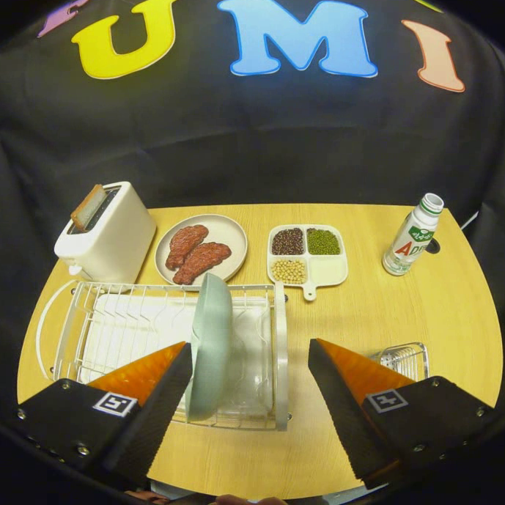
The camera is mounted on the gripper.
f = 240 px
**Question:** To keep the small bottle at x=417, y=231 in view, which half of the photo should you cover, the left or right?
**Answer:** Left.

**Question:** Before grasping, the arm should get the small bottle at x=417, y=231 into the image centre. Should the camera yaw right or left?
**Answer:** Right.

